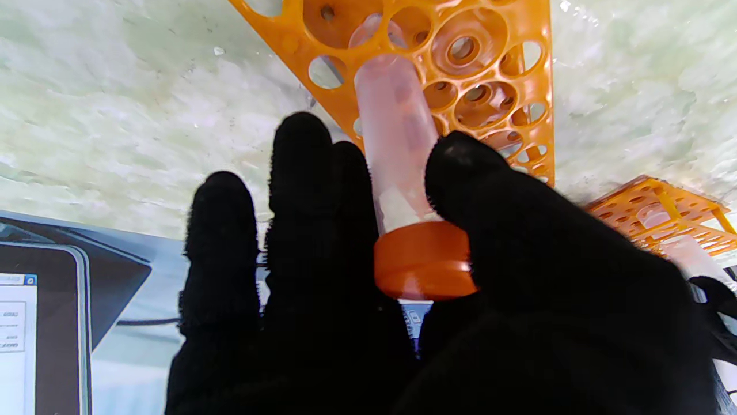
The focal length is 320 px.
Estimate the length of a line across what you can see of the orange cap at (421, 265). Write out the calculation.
Real size ≈ 2.3 cm
Opposite edges: (415, 223), (427, 300)
Apparent size = √((427 - 415)² + (300 - 223)²) = 78 px
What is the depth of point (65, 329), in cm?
37.3
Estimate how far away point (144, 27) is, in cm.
16.2
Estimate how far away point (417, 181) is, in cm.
10.2
